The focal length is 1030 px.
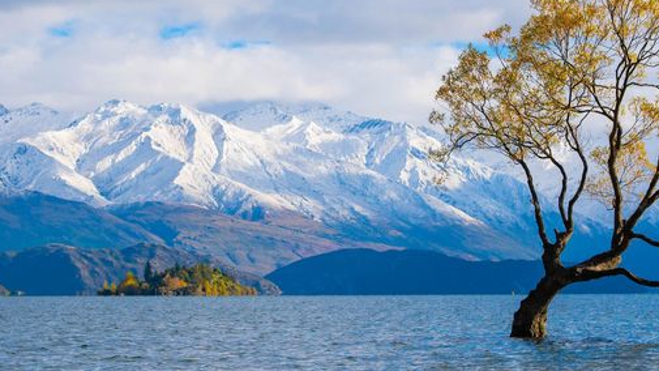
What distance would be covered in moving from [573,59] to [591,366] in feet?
55.3

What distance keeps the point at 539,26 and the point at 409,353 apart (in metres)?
19.8

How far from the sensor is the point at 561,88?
58.0m

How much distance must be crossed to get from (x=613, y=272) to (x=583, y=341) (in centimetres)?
1610

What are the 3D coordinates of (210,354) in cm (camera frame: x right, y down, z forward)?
(-688, 978, 5969)

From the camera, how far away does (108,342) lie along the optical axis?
70.9 m

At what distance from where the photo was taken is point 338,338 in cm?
7840

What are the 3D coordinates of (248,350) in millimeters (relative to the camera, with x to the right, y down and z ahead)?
(-5005, 10160, 63724)

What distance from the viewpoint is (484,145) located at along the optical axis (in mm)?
62681

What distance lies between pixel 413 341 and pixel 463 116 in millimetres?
19872

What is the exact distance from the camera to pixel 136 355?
57492 millimetres

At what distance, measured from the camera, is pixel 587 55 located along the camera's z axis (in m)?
56.9

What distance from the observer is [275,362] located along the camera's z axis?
177 ft

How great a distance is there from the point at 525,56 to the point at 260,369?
76.4 feet

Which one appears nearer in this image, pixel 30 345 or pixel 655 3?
pixel 655 3

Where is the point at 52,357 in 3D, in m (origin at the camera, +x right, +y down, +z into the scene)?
(-14.97, 9.31, 55.18)

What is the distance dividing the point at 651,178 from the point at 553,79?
7996mm

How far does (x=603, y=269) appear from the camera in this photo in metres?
60.9

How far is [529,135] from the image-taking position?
59868mm
